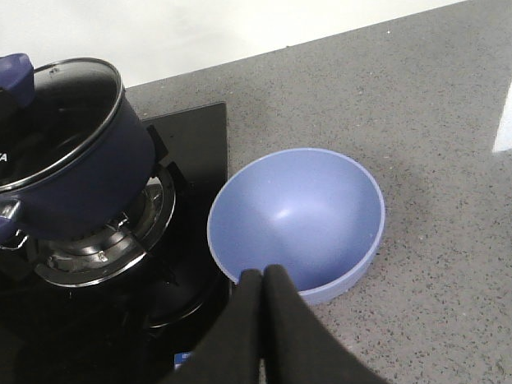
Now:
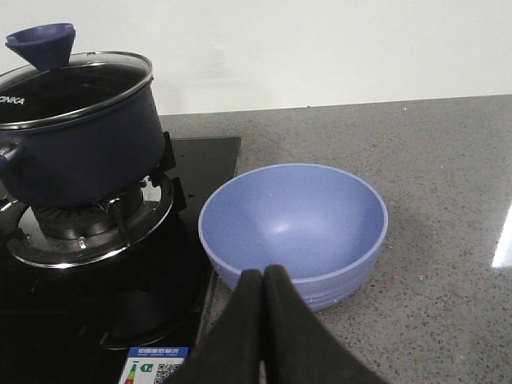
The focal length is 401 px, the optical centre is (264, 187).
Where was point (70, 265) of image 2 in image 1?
[98, 280]
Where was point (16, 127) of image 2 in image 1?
[10, 187]
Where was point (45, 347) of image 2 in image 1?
[101, 364]
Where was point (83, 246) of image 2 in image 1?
[104, 259]
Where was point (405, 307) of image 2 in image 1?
[410, 272]
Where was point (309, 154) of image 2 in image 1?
[297, 110]
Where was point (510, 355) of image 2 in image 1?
[507, 305]
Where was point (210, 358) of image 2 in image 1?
on the gripper
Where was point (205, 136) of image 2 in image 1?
[188, 106]
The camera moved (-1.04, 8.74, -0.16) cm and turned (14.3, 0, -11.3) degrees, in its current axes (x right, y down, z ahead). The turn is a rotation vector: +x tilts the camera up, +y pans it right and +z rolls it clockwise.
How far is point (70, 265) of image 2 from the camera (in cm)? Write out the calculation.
Same point in image 1: (98, 280)
Lens distortion: small
Corrected for the turn = (98, 280) rotated by (-14.3, 0, 11.3) degrees = (57, 355)
Shift in y = 355 - 265 = 90 px
Pixels from centre = 355 - 187 = 168 px
Depth = (focal length · move down - pixels from centre · move ahead) / shift = (401 · 8.74 - 168 · (-0.16)) / 90 = (3504.74 - (-26.88)) / 90 = 3531.62 / 90 = 39.2 cm
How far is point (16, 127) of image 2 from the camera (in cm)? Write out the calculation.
Same point in image 1: (10, 187)
Lens distortion: small
Corrected for the turn = (10, 187) rotated by (-14.3, 0, 11.3) degrees = (1, 237)
Shift in y = 237 - 127 = 110 px
Pixels from centre = 237 - 187 = 50 px
Depth = (focal length · move down - pixels from centre · move ahead) / shift = (401 · 8.74 - 50 · (-0.16)) / 110 = (3504.74 - (-8)) / 110 = 3512.74 / 110 = 31.9 cm
